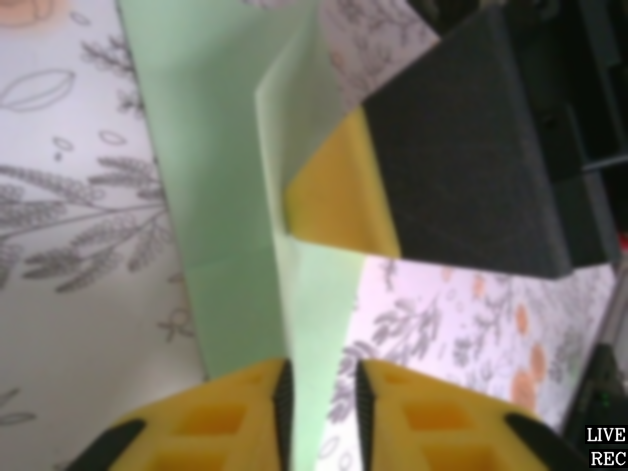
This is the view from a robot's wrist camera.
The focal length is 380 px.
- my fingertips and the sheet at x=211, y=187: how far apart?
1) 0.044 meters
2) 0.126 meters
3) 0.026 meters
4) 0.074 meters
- 4
